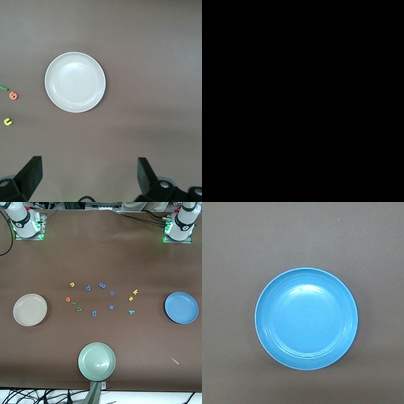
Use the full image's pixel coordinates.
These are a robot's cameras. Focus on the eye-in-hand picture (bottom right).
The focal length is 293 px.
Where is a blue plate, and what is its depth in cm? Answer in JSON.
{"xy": [306, 318], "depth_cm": 57.5}
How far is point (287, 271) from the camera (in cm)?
55.3
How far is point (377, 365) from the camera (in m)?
0.584
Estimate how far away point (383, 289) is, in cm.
57.4
